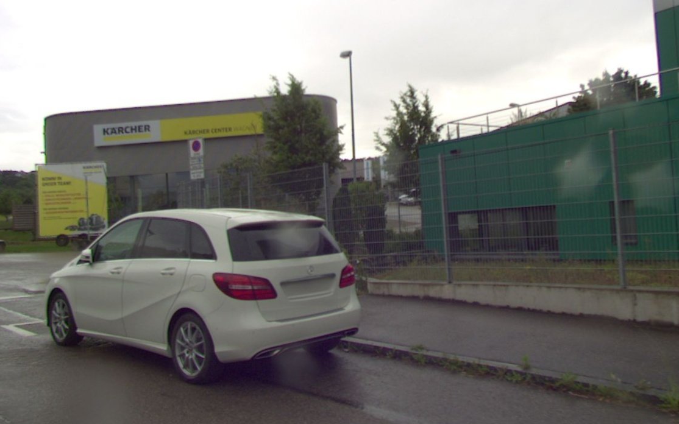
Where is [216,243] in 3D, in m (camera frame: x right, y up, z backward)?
(-1.10, -0.28, -5.49)

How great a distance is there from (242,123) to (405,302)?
33.8m

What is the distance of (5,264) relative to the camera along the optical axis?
969 inches

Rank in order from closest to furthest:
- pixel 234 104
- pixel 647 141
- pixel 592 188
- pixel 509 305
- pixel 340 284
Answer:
pixel 340 284, pixel 509 305, pixel 647 141, pixel 592 188, pixel 234 104

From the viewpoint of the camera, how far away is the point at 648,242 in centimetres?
1406

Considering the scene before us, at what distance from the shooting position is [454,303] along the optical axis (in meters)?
8.71

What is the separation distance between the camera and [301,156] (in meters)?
20.0

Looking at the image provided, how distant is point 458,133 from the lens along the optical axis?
19655 mm

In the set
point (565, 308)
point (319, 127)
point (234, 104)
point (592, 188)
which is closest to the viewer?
point (565, 308)

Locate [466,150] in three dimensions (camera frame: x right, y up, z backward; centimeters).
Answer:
(386, 184, -1841)

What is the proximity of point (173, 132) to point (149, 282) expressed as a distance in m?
37.8

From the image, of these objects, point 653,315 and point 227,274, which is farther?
point 653,315

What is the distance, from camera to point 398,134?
2431cm

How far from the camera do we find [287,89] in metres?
20.7

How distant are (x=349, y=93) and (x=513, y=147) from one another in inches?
420

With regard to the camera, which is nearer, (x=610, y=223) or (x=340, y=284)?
(x=340, y=284)

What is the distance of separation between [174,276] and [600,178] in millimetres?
12342

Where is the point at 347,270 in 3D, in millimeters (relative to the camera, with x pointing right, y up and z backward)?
(73, -564, -6038)

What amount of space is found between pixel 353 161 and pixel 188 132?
19339 millimetres

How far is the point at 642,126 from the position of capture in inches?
553

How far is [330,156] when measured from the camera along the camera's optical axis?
2025cm

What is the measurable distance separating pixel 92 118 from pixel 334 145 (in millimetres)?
27964

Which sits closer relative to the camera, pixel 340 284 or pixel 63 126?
pixel 340 284
